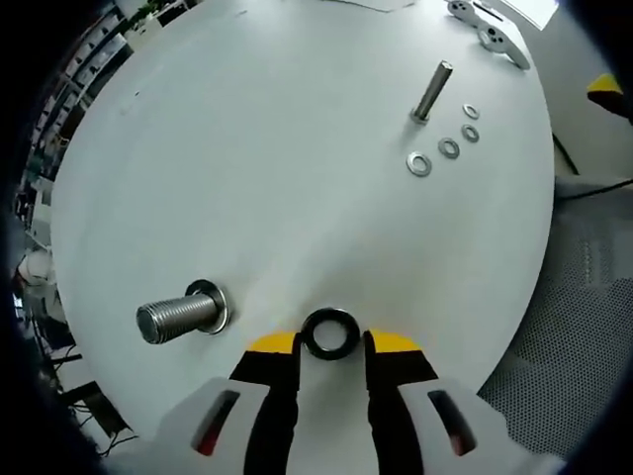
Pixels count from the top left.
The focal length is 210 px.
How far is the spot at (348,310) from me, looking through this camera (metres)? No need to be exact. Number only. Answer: 0.12
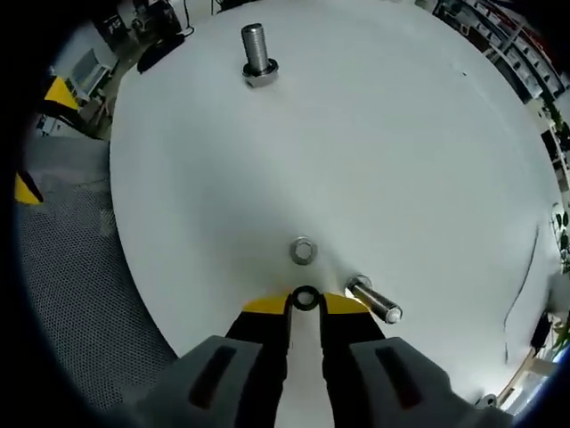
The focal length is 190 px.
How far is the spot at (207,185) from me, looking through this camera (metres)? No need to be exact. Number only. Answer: 0.14
